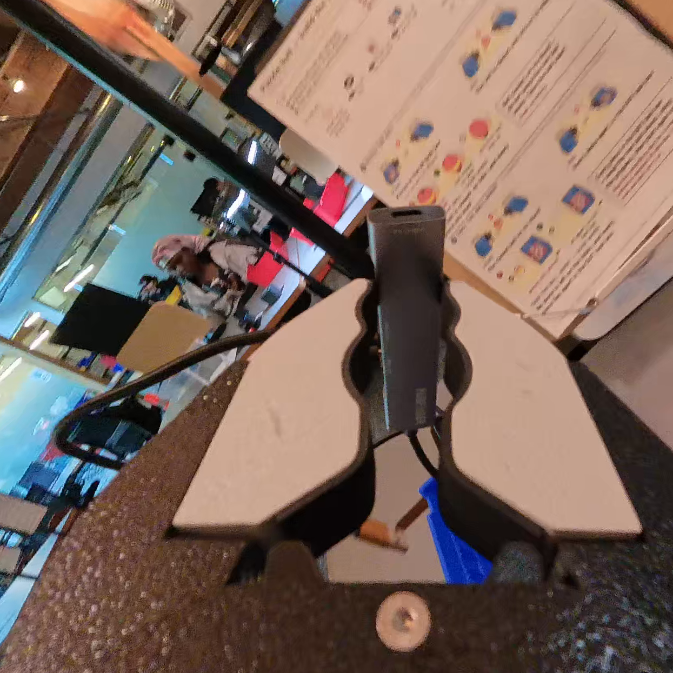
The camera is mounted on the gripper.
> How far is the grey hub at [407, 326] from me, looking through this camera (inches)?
That's 5.5 inches.
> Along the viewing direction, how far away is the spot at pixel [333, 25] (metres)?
Its depth is about 0.466 metres.
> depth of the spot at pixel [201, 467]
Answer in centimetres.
About 7.6 centimetres.
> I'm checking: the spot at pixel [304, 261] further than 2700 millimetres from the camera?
No.
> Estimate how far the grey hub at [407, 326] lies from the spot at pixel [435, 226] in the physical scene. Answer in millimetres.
My estimate is 35 millimetres.
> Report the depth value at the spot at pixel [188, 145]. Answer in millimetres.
728 millimetres, roughly.
